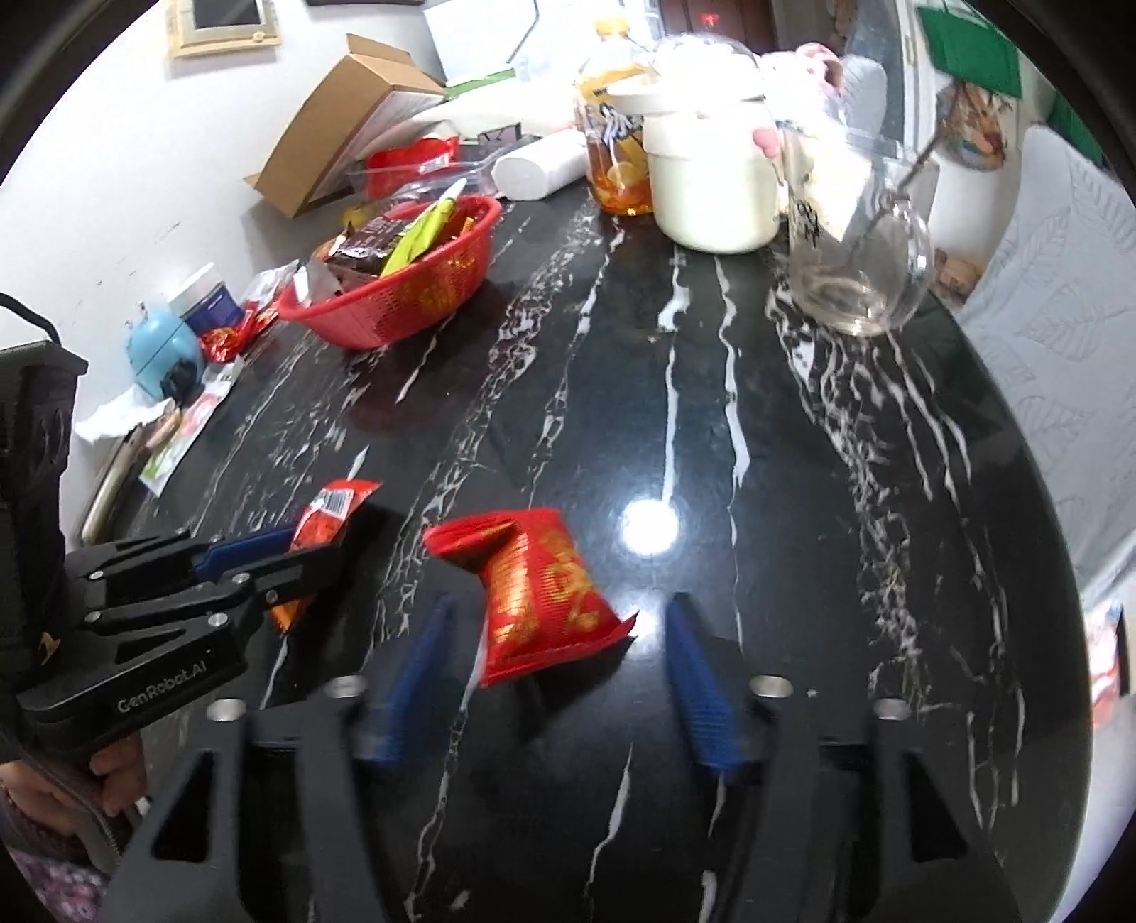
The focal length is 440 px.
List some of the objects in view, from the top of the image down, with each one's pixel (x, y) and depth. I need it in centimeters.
1. clear plastic container: [475, 163], 40.8 cm
2. clear plastic container: [618, 177], 30.6 cm
3. white plastic canister: [714, 190], 22.1 cm
4. yellow green snack packet: [419, 237], 23.3 cm
5. clear glass pitcher: [862, 262], 15.7 cm
6. red plastic basket: [395, 307], 23.7 cm

